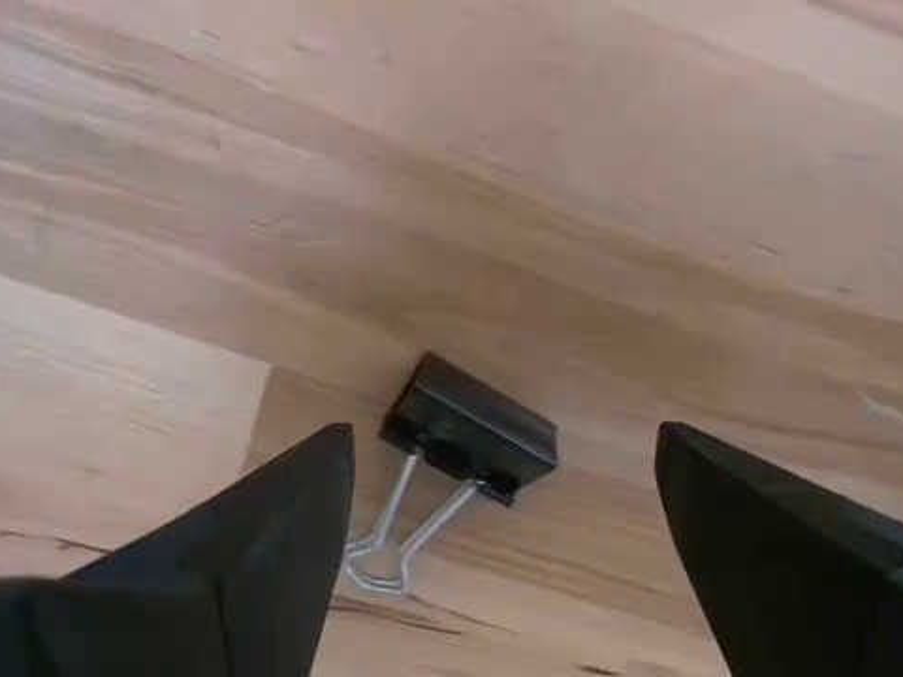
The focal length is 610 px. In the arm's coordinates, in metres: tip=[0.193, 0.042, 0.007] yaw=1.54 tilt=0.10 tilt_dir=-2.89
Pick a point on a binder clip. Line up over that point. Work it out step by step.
Binder clip: at (471, 437)
Spot straight below the gripper: (510, 402)
Error right in the image ≈ -0.008 m
Error up in the image ≈ -0.006 m
Image right, in the arm's axes = (cos(yaw), sin(yaw)) = (cos(1.54), sin(1.54)) = (0.031, 1.000)
Image up, in the arm's axes = (-sin(yaw), cos(yaw)) = (-1.000, 0.031)
Move = error right · image right + error up · image up = -0.008 · (0.031, 1.000) + (-0.006) · (-1.000, 0.031) = (0.006, -0.008) m
New position = tip + move = (0.193, 0.042) + (0.006, -0.008) = (0.199, 0.034) m
Length of the move = √(0.006² + (-0.008)²) = 0.010 m
Lined up before moving (within 0.02 m)? 0.010 < 0.02, so yes
